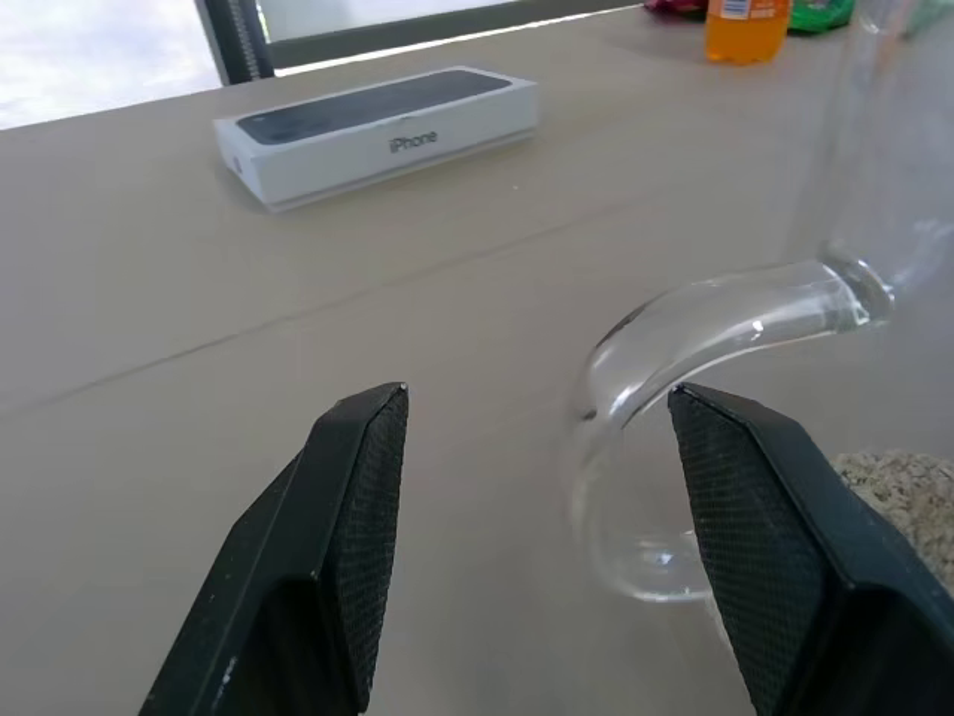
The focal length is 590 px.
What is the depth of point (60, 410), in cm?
20.8
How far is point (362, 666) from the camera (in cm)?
6.9
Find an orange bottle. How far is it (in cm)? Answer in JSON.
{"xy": [743, 29], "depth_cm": 46.1}
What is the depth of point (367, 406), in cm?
8.4
